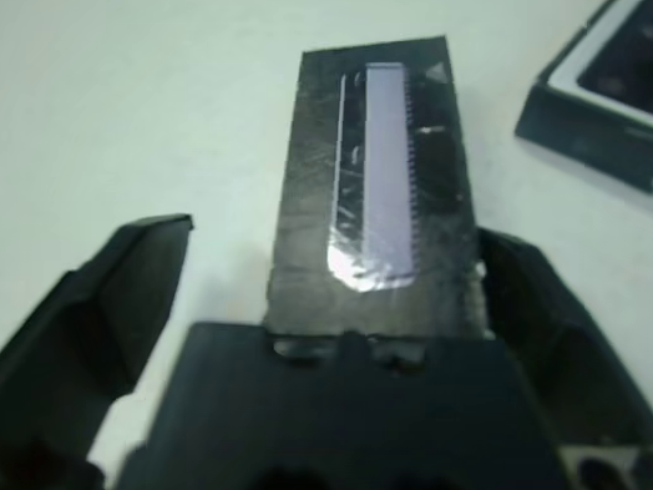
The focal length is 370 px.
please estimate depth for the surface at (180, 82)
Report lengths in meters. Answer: 0.196
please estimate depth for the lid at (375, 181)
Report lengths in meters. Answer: 0.100
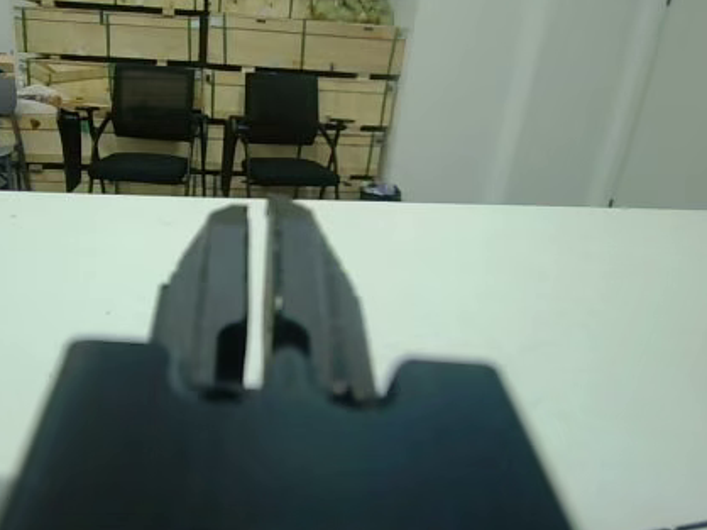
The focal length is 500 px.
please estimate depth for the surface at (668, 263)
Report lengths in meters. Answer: 0.601
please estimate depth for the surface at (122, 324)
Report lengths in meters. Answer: 0.330
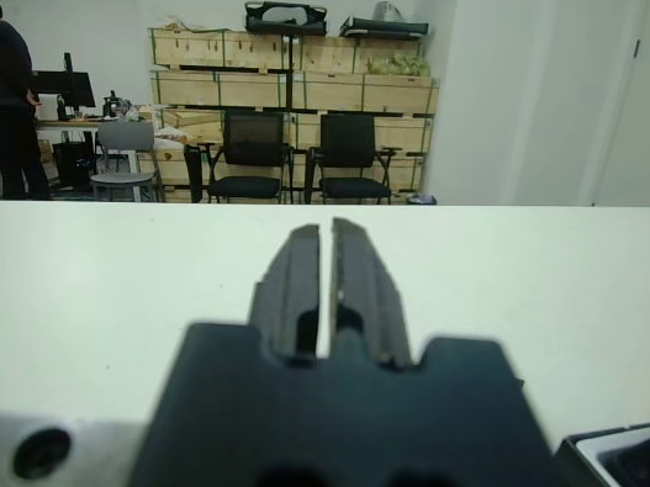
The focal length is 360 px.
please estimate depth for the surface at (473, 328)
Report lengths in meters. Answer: 0.317
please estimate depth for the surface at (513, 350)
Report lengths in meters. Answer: 0.289
